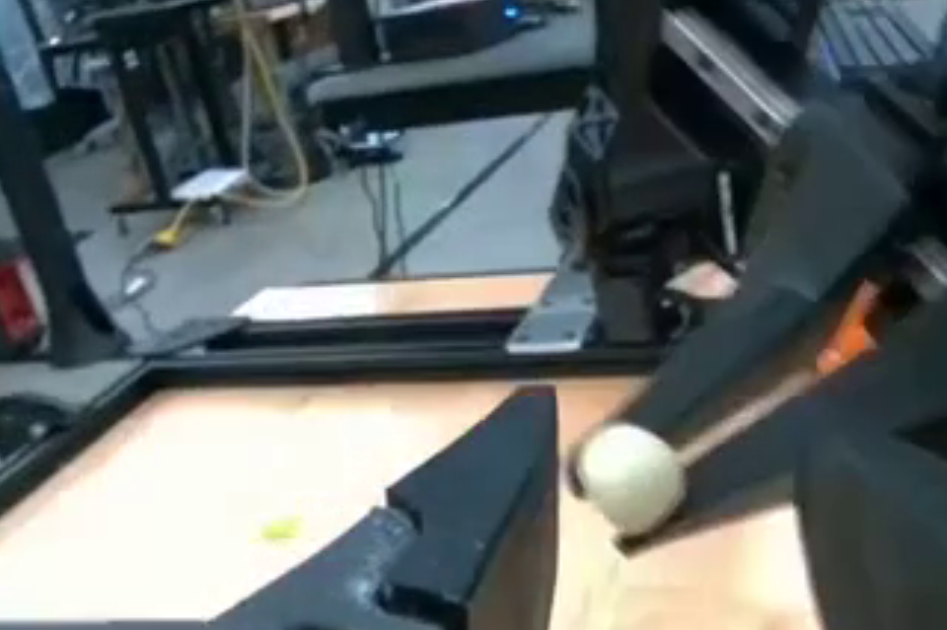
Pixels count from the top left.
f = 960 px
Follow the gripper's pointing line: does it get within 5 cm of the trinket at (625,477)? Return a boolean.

True

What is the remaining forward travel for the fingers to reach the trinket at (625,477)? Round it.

4 cm.

